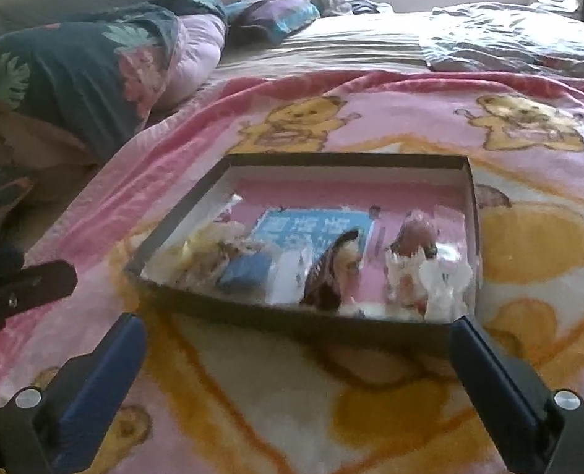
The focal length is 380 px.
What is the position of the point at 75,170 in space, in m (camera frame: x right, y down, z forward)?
(-0.420, -0.124, 0.643)

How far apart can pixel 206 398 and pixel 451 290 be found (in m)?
0.191

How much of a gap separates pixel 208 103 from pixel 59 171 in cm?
33.6

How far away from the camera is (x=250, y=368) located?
272 mm

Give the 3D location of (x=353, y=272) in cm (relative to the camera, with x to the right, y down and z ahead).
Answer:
(5.3, 3.1, 32.8)

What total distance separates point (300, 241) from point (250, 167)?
0.156 metres

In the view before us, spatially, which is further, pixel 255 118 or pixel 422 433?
pixel 255 118

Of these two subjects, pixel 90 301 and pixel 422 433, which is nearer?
pixel 422 433

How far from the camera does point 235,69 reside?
104.3 centimetres

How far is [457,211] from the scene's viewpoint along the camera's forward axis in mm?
360

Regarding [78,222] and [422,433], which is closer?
[422,433]

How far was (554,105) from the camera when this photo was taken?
506 mm

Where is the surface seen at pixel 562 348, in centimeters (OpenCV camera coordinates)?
(19.8, 8.6, 21.9)

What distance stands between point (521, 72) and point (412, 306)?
0.642 metres

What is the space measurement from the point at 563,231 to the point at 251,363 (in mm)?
313

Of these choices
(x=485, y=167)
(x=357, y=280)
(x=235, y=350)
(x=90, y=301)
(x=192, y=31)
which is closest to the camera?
(x=235, y=350)

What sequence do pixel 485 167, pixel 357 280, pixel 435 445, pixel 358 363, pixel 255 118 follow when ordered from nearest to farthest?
pixel 435 445 < pixel 358 363 < pixel 357 280 < pixel 485 167 < pixel 255 118

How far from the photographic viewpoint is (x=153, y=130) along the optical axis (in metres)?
0.647

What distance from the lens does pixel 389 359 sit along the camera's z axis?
0.842ft

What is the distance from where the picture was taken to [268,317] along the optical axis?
28.0cm

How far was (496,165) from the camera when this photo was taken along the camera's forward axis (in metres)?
0.410

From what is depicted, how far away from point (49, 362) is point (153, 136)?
45.7 centimetres

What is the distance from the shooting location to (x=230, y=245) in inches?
13.16
